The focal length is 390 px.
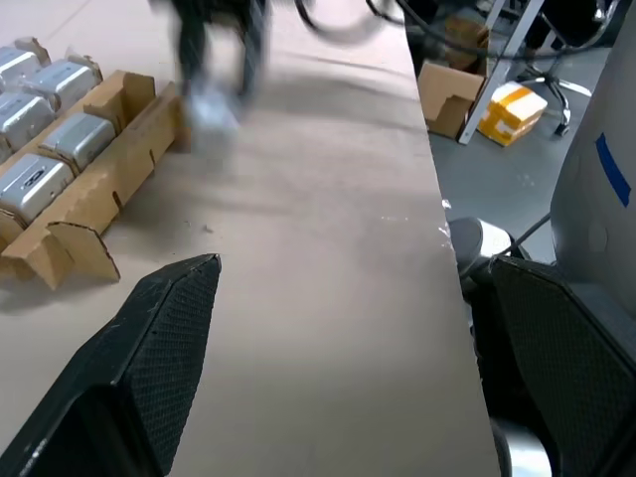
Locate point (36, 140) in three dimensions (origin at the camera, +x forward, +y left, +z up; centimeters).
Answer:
(24.3, 17.8, 6.5)

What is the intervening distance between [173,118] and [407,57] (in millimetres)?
299

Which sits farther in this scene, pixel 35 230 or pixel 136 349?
pixel 35 230

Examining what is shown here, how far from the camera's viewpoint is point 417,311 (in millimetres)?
244

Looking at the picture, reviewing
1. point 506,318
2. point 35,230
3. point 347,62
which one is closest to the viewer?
point 506,318

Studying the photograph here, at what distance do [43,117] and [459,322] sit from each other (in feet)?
0.985

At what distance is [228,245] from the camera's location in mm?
253

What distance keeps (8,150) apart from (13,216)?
59 millimetres

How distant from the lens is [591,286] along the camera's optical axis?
0.240 feet

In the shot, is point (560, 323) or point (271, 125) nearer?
point (560, 323)

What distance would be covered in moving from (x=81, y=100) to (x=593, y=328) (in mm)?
321

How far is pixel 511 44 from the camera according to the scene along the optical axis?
1.248 meters

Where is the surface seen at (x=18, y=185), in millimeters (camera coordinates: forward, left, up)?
(206, 161, 31)

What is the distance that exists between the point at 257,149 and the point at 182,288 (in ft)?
0.842

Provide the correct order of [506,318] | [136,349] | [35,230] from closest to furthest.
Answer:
[136,349], [506,318], [35,230]

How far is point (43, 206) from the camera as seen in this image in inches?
8.35

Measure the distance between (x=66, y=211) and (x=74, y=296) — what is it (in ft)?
0.156

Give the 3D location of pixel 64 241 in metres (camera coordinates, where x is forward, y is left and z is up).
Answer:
(0.207, 0.136, 0.000)

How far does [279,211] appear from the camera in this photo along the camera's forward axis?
0.279 metres

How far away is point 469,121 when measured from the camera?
5.041 ft

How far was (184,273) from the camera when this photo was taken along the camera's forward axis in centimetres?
7.9

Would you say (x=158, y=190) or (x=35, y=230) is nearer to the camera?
(x=35, y=230)

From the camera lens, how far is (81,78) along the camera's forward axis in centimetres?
27.8
